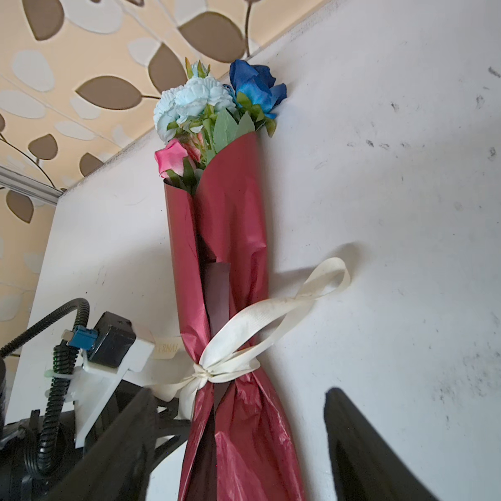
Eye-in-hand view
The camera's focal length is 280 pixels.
### Is it an upward or downward move in the gripper's image to point at the shiny red wrap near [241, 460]?
down

### How far in front of the tool tip does the cream ribbon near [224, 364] sit along the gripper's axis, ignoring sideways offset? Answer in centimetres. No need to be exact.
about 12 centimeters

### What lateral correction lines the TCP up with the cream ribbon? Answer in centimetres. No need to be exact.
left: 1 centimeter

